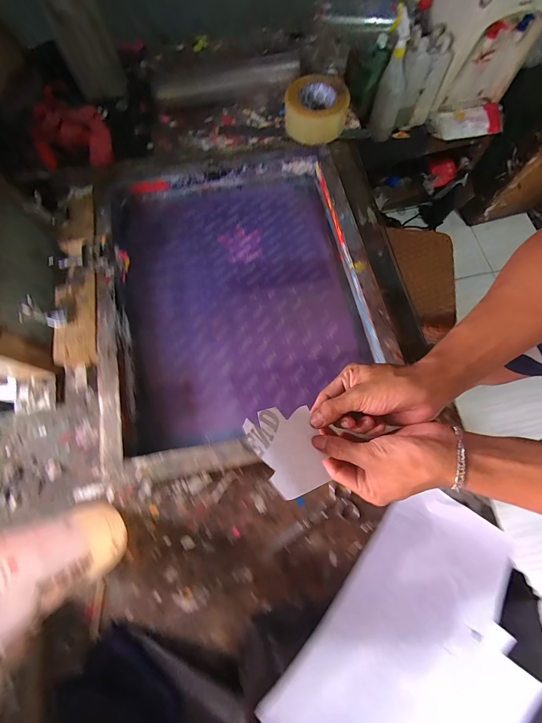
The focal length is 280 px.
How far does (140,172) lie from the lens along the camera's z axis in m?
0.521

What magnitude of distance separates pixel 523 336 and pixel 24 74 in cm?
82.7

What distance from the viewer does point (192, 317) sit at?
486mm

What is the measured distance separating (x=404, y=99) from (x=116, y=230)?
995mm

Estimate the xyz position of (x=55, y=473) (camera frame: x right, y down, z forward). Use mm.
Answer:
(-312, 162, 411)

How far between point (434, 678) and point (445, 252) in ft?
2.529

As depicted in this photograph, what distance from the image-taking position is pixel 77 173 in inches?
19.82

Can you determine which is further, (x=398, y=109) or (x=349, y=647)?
(x=398, y=109)

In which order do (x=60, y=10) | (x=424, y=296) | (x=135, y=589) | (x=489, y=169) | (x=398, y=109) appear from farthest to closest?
(x=489, y=169), (x=398, y=109), (x=424, y=296), (x=60, y=10), (x=135, y=589)

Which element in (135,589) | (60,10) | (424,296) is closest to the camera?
(135,589)

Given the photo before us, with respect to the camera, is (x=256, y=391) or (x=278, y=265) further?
(x=278, y=265)

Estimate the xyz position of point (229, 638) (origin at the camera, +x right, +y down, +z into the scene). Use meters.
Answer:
(-0.051, 0.342, 0.351)

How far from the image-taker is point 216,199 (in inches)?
21.41

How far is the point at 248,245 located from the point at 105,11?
518 millimetres

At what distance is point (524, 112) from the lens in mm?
990

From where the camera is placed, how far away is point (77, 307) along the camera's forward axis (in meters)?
0.431

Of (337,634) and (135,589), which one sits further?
(135,589)

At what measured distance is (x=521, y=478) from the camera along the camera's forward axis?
223mm

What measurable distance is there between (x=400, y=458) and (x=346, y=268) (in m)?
0.367

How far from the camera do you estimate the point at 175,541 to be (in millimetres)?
392

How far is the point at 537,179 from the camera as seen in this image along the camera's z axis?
3.486 feet

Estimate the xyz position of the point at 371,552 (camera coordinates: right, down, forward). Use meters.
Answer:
(0.123, 0.234, 0.348)

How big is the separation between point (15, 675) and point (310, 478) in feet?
1.202
